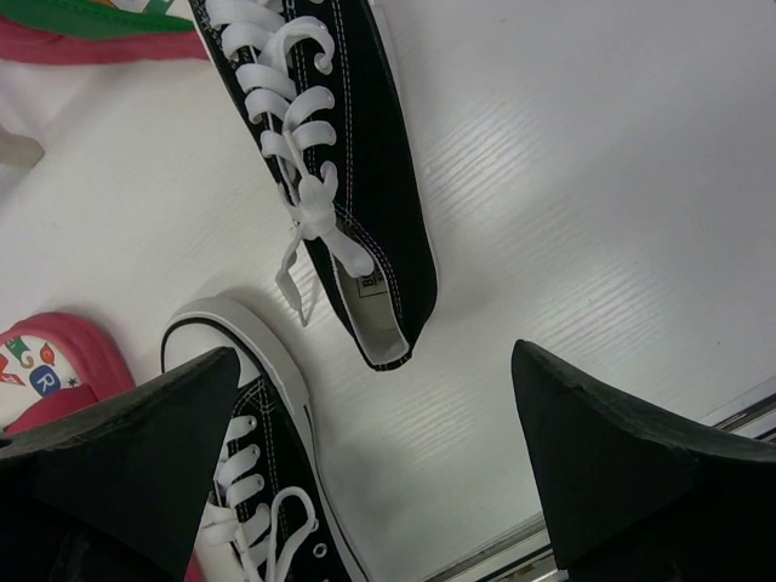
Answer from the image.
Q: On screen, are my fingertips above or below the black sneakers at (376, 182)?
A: below
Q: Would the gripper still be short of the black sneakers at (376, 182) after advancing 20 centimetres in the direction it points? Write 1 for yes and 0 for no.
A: 0
